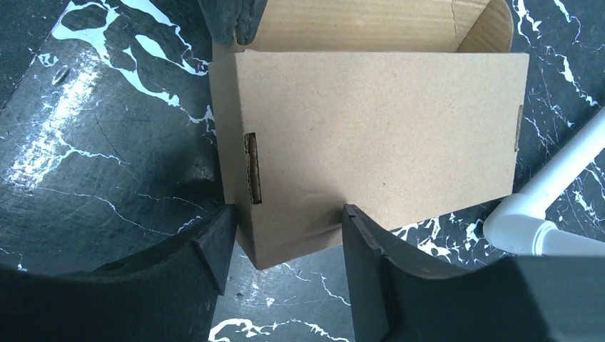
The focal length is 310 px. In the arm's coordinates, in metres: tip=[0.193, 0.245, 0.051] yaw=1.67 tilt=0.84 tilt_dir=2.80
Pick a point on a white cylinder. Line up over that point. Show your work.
White cylinder: at (547, 185)
Going straight down, the gripper lands at: (286, 210)
Gap right in the picture ≈ 0.258 m
Gap up in the picture ≈ -0.013 m, ignoring height (the point only appears above the landing spot because of the viewpoint)
Picture right, in the arm's axes = (cos(yaw), sin(yaw)) = (cos(1.67), sin(1.67)) = (-0.099, 0.995)
Picture up, in the arm's axes = (-sin(yaw), cos(yaw)) = (-0.995, -0.099)
Move = gap right × picture right + gap up × picture up = 0.258 × (-0.099, 0.995) + (-0.013) × (-0.995, -0.099) = (-0.013, 0.258) m
Target = tip + move = (0.193, 0.245) + (-0.013, 0.258) = (0.180, 0.503) m
Distance to move = √((-0.013)² + 0.258²) = 0.258 m
Already lined up (within 0.02 m)? 0.258 ≥ 0.02, so no
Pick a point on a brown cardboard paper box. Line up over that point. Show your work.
Brown cardboard paper box: at (368, 117)
Going straight down, the gripper lands at: (286, 210)
Gap right in the picture ≈ 0.036 m
Gap up in the picture ≈ 0.044 m
Picture right, in the arm's axes = (cos(yaw), sin(yaw)) = (cos(1.67), sin(1.67)) = (-0.099, 0.995)
Picture up, in the arm's axes = (-sin(yaw), cos(yaw)) = (-0.995, -0.099)
Move = gap right × picture right + gap up × picture up = 0.036 × (-0.099, 0.995) + 0.044 × (-0.995, -0.099) = (-0.047, 0.031) m
Target = tip + move = (0.193, 0.245) + (-0.047, 0.031) = (0.146, 0.276) m
Distance to move = √((-0.047)² + 0.031²) = 0.056 m
Already lined up (within 0.02 m)? 0.056 ≥ 0.02, so no
